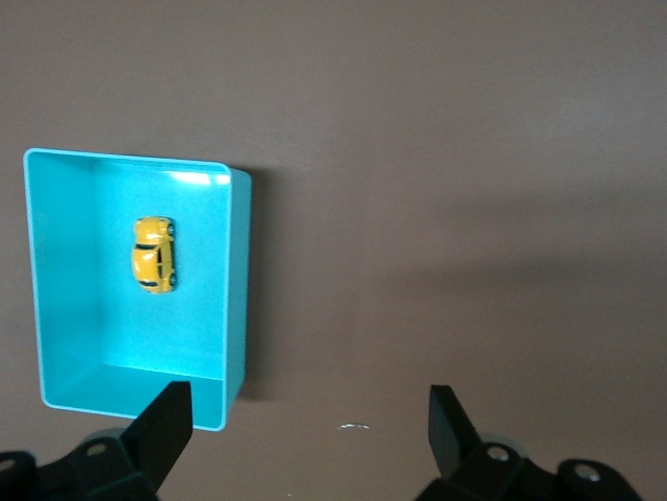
Prompt: Could you estimate how far pixel [644, 40] is from the camera?
(A) 1.8 inches
(B) 3.8 inches
(C) 8.2 inches
(D) 17.7 inches
Response: (D)

Prompt: Compute the depth of pixel [128, 388] in camera coordinates.
(A) 64.3 inches
(B) 110.3 inches
(C) 21.9 inches
(D) 37.5 inches
Response: (C)

Prompt: How far is pixel [644, 354] from where the picture was taken?
(A) 20.6 inches
(B) 41.9 inches
(C) 173.6 inches
(D) 85.2 inches
Response: (A)

Prompt: I'd like to know the distance between pixel [6, 182] and pixel [644, 354].
(A) 60.9 inches
(B) 35.2 inches
Response: (B)

Prompt: Tell me the distance between the camera and pixel [426, 123].
(A) 19.3 inches
(B) 9.5 inches
Response: (A)

Prompt: Estimate the distance between the camera and pixel [6, 182].
(A) 34.7 inches
(B) 22.0 inches
Response: (B)

Prompt: distance camera pixel [439, 263]
(A) 20.6 inches
(B) 13.2 inches
(C) 32.3 inches
Response: (A)

Prompt: Give the depth of pixel [95, 109] relative to the camera.
(A) 20.7 inches
(B) 14.4 inches
Response: (A)

